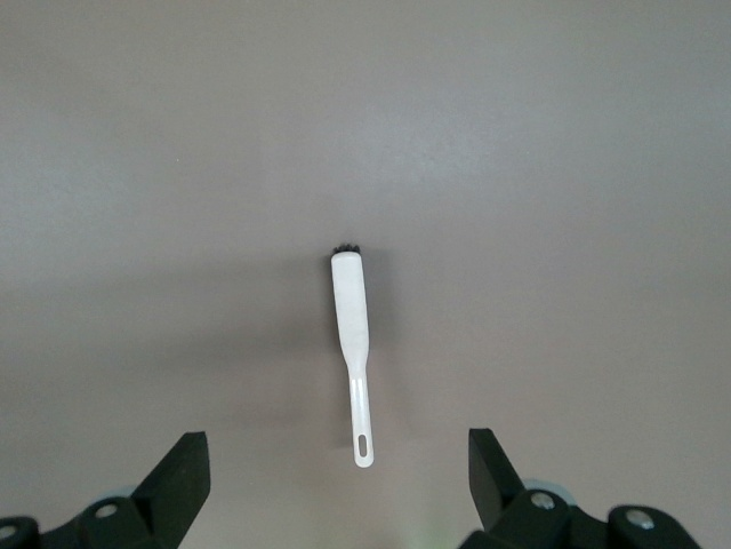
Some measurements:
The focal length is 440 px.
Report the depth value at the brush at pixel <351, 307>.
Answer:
576 mm
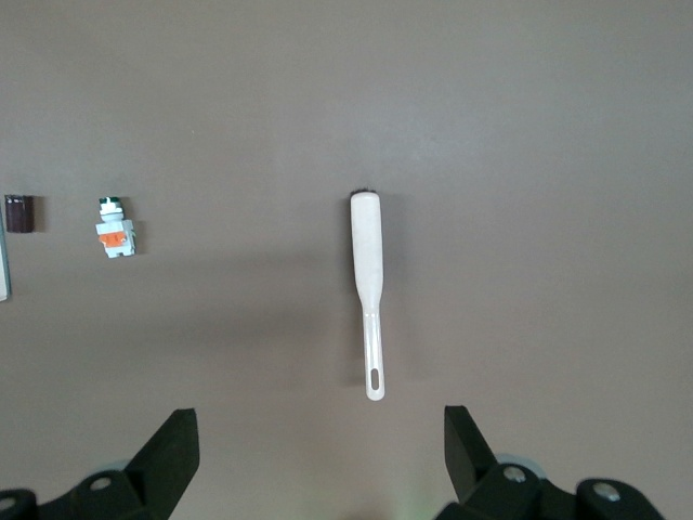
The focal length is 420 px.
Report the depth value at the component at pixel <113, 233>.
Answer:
573 mm
